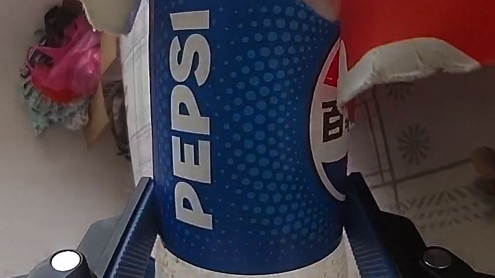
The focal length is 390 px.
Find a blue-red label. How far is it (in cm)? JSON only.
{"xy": [245, 115], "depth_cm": 9.3}
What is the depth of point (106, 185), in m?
1.379
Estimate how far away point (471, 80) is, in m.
0.126
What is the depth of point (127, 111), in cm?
45.7
